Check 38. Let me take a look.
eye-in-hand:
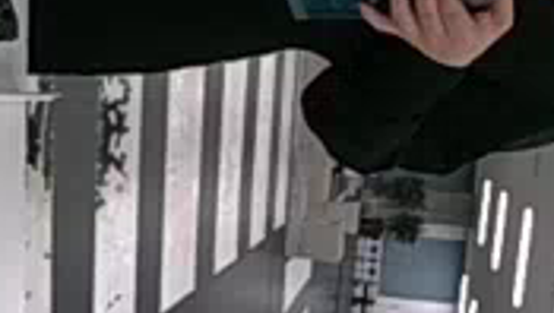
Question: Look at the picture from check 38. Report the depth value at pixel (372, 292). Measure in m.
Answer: 14.90m.

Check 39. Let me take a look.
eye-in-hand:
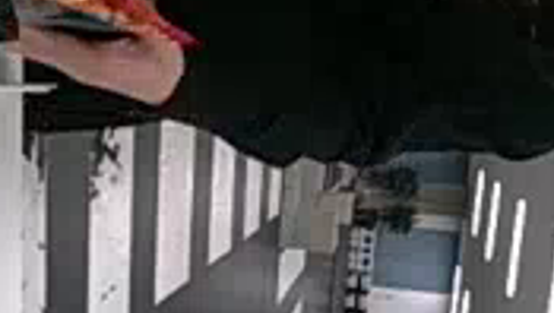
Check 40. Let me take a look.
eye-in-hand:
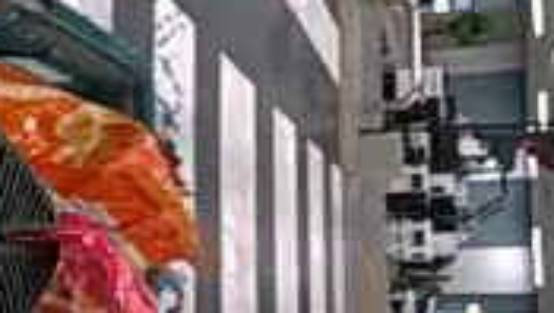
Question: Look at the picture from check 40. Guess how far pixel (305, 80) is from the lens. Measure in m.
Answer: 5.20m.

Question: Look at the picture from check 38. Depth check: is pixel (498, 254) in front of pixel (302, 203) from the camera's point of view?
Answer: No.

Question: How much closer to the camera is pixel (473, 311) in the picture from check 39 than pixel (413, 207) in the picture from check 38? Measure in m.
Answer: 3.76m.

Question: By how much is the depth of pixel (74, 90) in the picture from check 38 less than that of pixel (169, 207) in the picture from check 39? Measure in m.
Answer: 1.11m.

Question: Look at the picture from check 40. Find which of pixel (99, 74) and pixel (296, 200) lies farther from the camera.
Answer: Pixel (296, 200).

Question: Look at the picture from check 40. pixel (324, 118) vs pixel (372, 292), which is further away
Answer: Pixel (372, 292).

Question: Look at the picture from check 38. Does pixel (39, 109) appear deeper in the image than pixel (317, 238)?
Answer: No.

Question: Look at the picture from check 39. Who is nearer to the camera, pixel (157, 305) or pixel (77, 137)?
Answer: Pixel (77, 137).

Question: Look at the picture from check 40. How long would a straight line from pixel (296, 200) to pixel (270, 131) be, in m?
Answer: 0.68m.

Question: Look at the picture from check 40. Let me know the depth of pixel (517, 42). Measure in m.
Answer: 14.66m.

